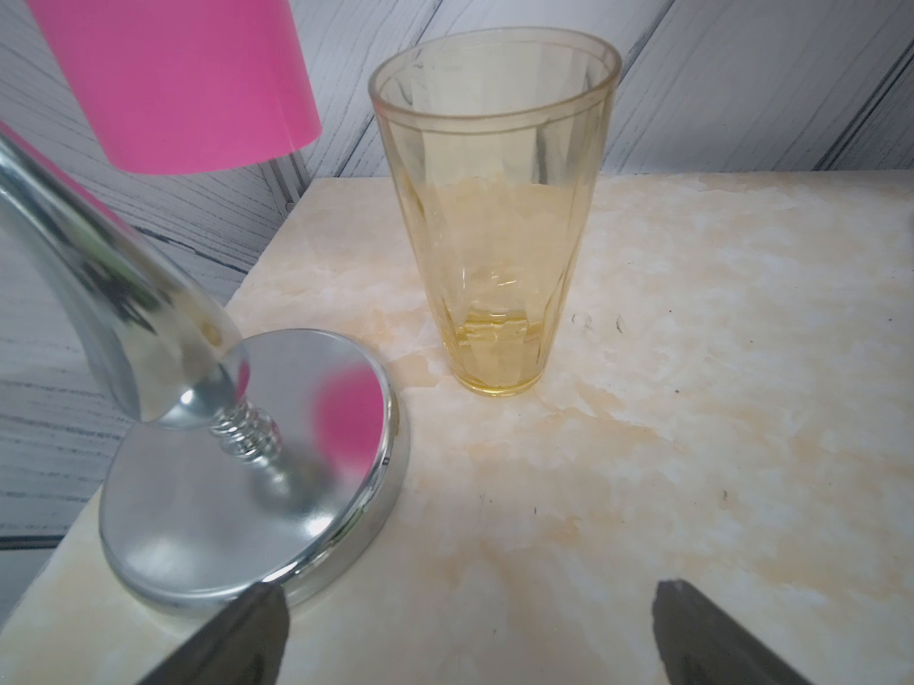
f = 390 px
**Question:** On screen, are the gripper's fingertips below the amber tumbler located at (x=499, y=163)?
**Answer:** yes

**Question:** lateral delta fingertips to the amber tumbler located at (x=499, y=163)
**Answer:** 1.4 cm right

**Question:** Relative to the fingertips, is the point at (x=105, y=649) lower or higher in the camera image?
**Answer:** lower

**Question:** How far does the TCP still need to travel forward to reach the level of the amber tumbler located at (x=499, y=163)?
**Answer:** 6.8 cm

